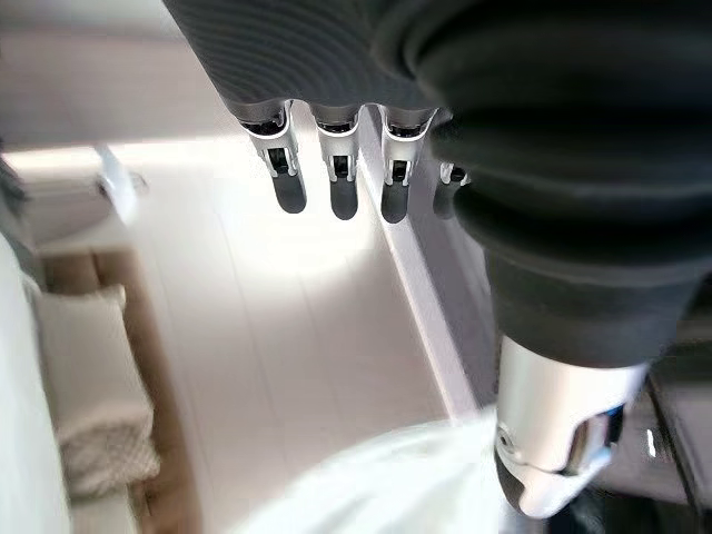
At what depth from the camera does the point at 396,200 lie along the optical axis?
0.18m

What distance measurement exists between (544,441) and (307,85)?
92mm

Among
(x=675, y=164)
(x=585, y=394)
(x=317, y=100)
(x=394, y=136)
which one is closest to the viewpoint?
(x=675, y=164)

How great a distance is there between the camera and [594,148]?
0.140 ft

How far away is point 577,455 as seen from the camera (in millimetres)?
70

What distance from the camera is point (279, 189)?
0.17m

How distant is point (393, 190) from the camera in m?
0.17

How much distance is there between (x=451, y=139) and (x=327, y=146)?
0.10 metres

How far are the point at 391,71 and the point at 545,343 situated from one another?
5.6cm

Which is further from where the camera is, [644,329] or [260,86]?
[260,86]

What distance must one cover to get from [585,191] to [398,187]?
126mm

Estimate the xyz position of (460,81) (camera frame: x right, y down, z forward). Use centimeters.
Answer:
(1.5, -3.1, 5.3)

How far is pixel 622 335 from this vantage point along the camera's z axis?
0.05 m

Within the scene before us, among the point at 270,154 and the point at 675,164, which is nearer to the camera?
the point at 675,164

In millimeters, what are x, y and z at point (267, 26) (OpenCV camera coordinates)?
(-18, -50, 66)

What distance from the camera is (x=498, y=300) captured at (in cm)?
6.8

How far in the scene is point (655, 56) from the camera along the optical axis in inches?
1.51

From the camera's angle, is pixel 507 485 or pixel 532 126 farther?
pixel 507 485

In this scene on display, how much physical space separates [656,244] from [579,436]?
1.67 inches

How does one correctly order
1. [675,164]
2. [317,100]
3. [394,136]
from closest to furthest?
1. [675,164]
2. [317,100]
3. [394,136]

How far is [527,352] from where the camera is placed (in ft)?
0.21

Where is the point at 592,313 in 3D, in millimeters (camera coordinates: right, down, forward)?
(36, 4, 54)
